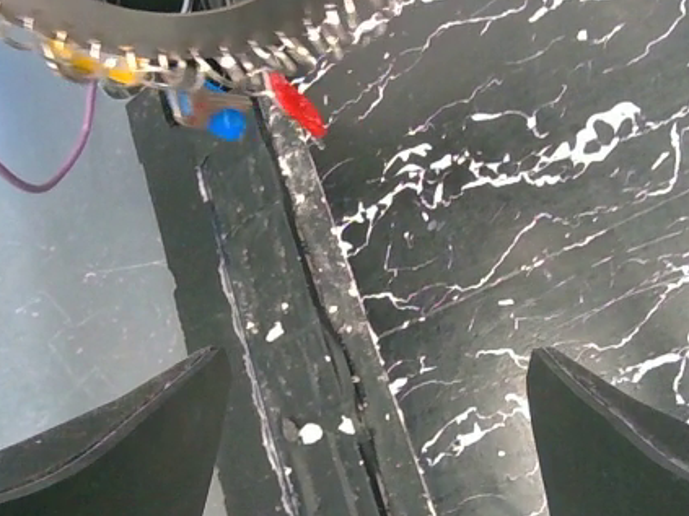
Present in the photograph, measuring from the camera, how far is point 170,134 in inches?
21.65

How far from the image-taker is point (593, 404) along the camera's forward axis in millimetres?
101

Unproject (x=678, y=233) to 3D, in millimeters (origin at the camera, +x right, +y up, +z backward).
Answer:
(175, 13, -325)

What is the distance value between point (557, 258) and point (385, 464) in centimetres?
16.9

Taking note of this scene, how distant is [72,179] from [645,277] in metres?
0.510

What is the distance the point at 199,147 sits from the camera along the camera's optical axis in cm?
53.0

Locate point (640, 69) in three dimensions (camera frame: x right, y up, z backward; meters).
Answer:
(0.166, 0.106, -0.349)

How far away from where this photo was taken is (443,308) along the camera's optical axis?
390 mm

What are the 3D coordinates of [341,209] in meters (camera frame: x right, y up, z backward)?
(-0.002, 0.033, -0.443)

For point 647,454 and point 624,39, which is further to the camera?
point 624,39

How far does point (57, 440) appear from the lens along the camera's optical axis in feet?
0.300

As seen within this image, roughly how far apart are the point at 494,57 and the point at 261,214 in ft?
0.658

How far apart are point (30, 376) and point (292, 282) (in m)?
0.304

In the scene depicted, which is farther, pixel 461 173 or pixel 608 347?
pixel 461 173

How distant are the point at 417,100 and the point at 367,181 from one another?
6.3 centimetres

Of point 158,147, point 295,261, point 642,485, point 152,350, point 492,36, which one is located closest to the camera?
point 642,485

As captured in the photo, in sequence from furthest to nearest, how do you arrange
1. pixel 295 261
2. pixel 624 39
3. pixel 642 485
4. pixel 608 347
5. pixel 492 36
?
pixel 295 261
pixel 492 36
pixel 624 39
pixel 608 347
pixel 642 485

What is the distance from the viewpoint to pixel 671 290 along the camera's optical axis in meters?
0.322

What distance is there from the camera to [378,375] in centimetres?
41.3

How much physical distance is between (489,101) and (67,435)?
1.153 feet

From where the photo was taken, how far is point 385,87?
0.440m

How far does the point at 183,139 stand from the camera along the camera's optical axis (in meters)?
0.540

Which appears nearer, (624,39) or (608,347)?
(608,347)
